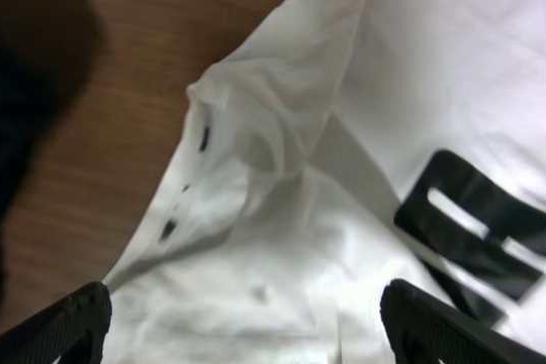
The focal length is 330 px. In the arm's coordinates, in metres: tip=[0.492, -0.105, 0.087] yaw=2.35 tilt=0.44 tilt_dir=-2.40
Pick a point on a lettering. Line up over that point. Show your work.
Lettering: pixel (482, 238)
Going straight down, the gripper lands at: (242, 240)
Offset right in the image ≈ 0.134 m
Offset up in the image ≈ 0.002 m
Image right, in the arm's axes = (cos(yaw), sin(yaw)) = (cos(2.35), sin(2.35)) = (-0.703, 0.711)
Image up, in the arm's axes = (-sin(yaw), cos(yaw)) = (-0.711, -0.703)
Move = offset right · image right + offset up · image up = 0.134 · (-0.703, 0.711) + 0.002 · (-0.711, -0.703) = (-0.096, 0.094) m
New position = tip + move = (0.492, -0.105) + (-0.096, 0.094) = (0.396, -0.011) m
Distance to move = √((-0.096)² + 0.094²) = 0.134 m
Already lined up (within 0.02 m)? 0.134 ≥ 0.02, so no
